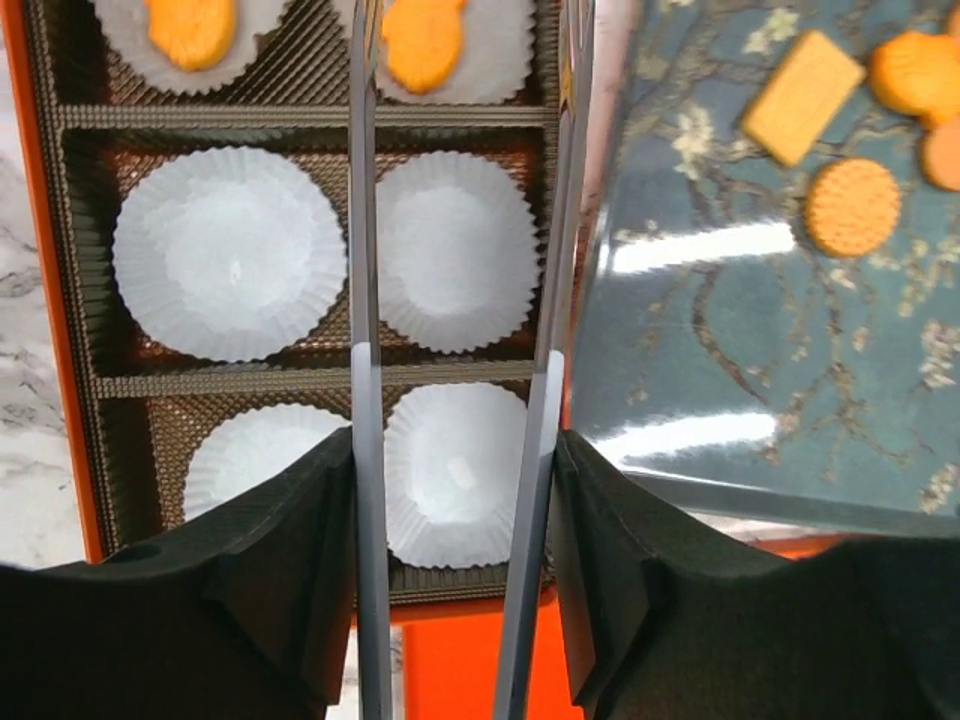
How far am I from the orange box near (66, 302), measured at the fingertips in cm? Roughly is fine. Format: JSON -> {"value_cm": 18}
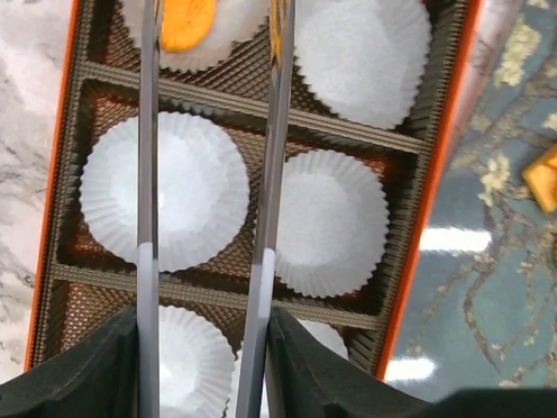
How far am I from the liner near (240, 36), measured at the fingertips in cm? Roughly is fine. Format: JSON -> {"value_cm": 17}
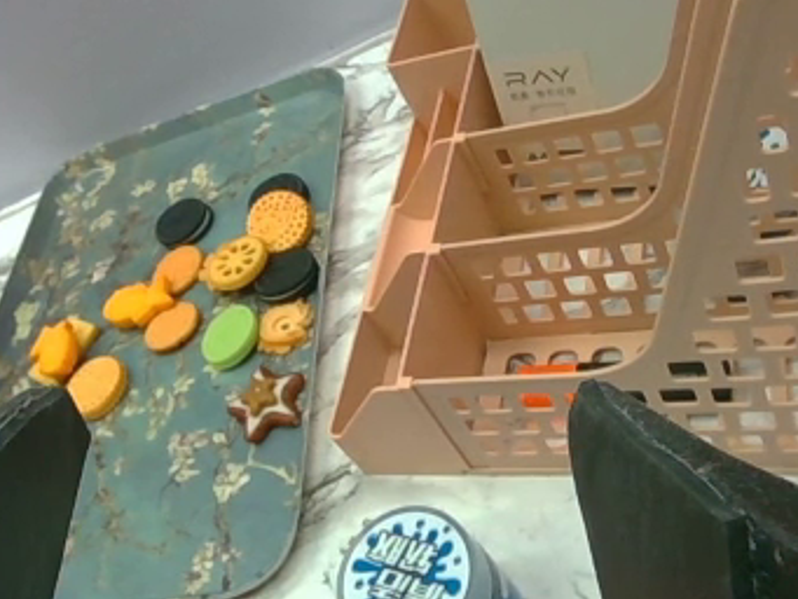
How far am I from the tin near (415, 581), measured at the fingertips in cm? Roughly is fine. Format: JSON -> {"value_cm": 26}
